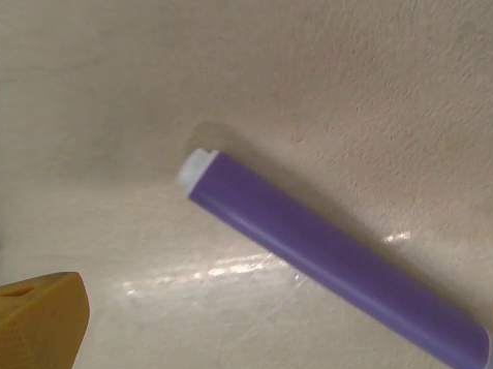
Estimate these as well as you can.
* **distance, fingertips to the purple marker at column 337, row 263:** 2 cm
